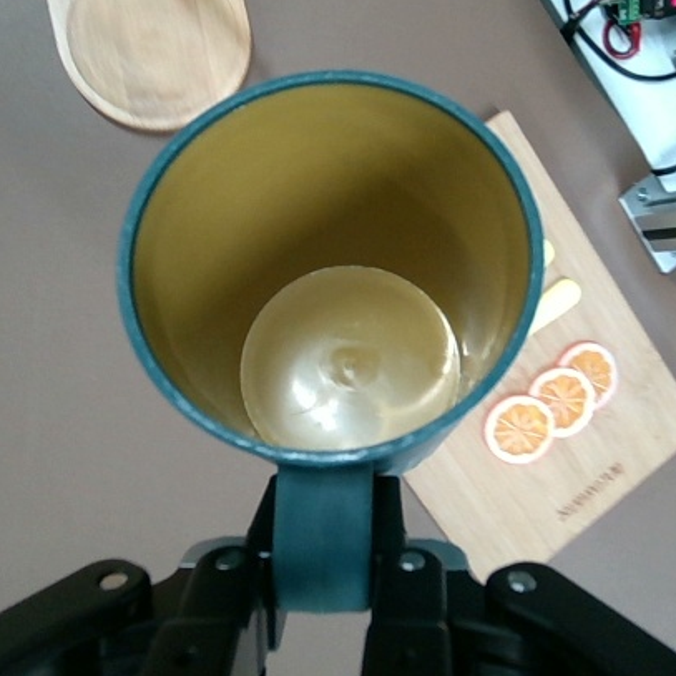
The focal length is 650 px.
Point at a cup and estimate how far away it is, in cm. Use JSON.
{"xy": [319, 170], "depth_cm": 15.3}
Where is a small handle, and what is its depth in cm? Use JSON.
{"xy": [323, 519], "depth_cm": 12.2}
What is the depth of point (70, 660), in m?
0.099
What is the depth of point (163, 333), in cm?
13.1
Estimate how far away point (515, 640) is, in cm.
10.3
